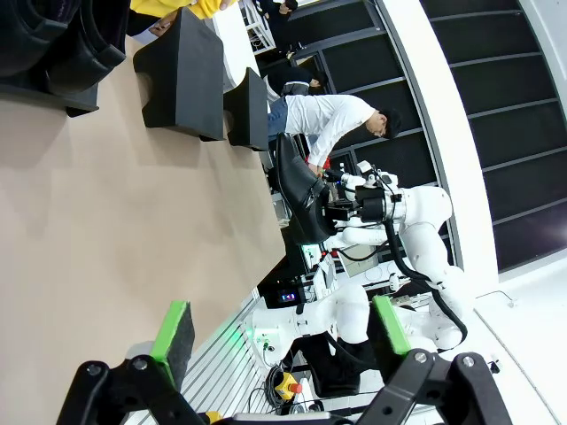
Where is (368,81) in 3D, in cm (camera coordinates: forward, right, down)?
(428.4, 124.4, -198.8)

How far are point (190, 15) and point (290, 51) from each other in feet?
14.948

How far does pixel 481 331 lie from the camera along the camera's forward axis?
310.6cm

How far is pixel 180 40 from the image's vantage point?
0.500 m

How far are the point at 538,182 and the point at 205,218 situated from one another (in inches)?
194.13

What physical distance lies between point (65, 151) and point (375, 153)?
451.3 centimetres

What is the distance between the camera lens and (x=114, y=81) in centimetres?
45.2

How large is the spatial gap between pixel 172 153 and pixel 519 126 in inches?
189.49

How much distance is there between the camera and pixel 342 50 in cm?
429.8

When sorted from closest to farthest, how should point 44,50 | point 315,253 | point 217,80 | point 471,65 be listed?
point 44,50 → point 217,80 → point 315,253 → point 471,65

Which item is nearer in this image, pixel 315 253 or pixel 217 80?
pixel 217 80

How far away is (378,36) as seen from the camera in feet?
13.459

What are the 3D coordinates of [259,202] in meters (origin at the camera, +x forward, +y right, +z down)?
(1.054, -0.077, -0.050)

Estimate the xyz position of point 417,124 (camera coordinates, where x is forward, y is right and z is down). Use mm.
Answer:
(4187, 1929, -1330)

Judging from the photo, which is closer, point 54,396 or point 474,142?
point 54,396

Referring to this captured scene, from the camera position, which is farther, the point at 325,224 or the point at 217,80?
the point at 325,224

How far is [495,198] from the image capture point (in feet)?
12.677

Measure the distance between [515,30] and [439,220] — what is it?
485.4 centimetres

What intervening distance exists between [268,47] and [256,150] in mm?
3385

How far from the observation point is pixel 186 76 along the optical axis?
1.755 ft

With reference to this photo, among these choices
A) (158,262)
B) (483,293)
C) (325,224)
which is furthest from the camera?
(483,293)

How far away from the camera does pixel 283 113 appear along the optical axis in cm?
233.3

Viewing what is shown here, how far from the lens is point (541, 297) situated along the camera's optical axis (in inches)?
121.61
